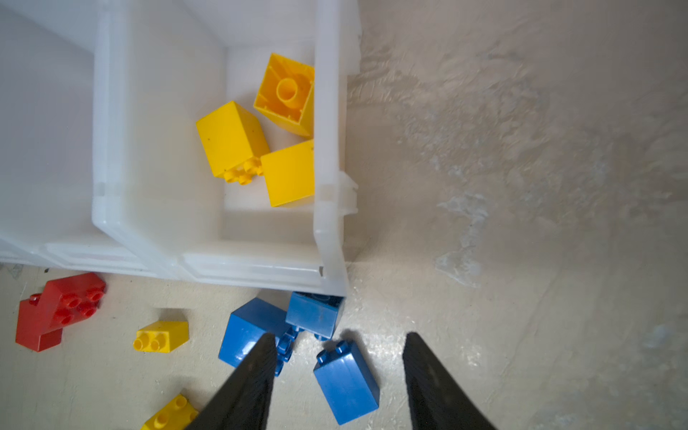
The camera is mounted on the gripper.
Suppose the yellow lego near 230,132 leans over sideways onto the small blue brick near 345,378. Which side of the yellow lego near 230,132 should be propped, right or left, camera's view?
Right
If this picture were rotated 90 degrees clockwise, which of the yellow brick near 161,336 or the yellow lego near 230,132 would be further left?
The yellow brick
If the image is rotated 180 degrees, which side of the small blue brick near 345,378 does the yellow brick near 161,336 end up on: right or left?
Right
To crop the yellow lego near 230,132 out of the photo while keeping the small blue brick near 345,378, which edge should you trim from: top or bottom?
Top
